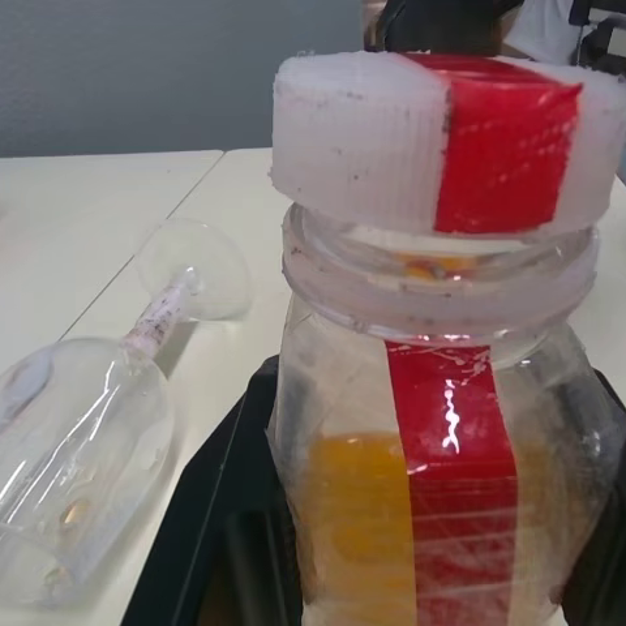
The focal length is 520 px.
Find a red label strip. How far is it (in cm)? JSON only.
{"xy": [453, 433], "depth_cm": 5.8}
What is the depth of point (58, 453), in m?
0.21
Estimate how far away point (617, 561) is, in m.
0.06
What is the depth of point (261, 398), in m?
0.07
